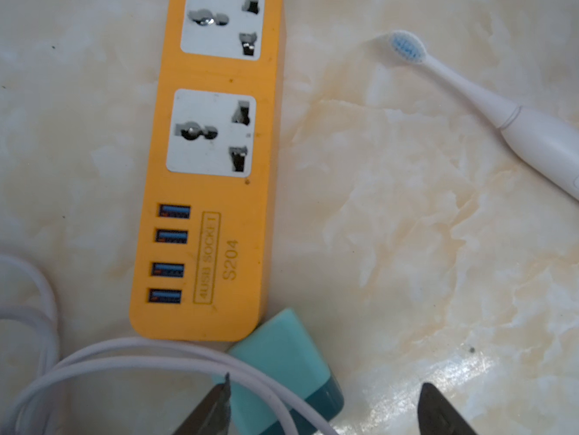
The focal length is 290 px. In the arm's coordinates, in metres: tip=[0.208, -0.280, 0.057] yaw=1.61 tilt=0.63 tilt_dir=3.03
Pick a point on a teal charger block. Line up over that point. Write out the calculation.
Teal charger block: at (285, 378)
Going straight down, the gripper lands at: (319, 377)
Error right in the picture ≈ -0.014 m
Error up in the picture ≈ 0.001 m
Picture right, in the arm's axes = (cos(yaw), sin(yaw)) = (cos(1.61), sin(1.61)) = (-0.039, 0.999)
Picture up, in the arm's axes = (-sin(yaw), cos(yaw)) = (-0.999, -0.039)
Move = error right × picture right + error up × picture up = -0.014 × (-0.039, 0.999) + 0.001 × (-0.999, -0.039) = (0.000, -0.014) m
New position = tip + move = (0.208, -0.280) + (0.000, -0.014) = (0.208, -0.294) m
Length of the move = √(0.000² + (-0.014)²) = 0.014 m
Lined up before moving (within 0.02 m)? 0.014 < 0.02, so yes
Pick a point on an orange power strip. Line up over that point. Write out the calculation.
Orange power strip: at (205, 171)
Going straight down, the gripper lands at: (319, 377)
Error right in the picture ≈ -0.047 m
Error up in the picture ≈ 0.078 m
Picture right, in the arm's axes = (cos(yaw), sin(yaw)) = (cos(1.61), sin(1.61)) = (-0.039, 0.999)
Picture up, in the arm's axes = (-sin(yaw), cos(yaw)) = (-0.999, -0.039)
Move = error right × picture right + error up × picture up = -0.047 × (-0.039, 0.999) + 0.078 × (-0.999, -0.039) = (-0.076, -0.050) m
New position = tip + move = (0.208, -0.280) + (-0.076, -0.050) = (0.132, -0.330) m
Length of the move = √((-0.076)² + (-0.050)²) = 0.091 m
Lined up before moving (within 0.02 m)? 0.091 ≥ 0.02, so no
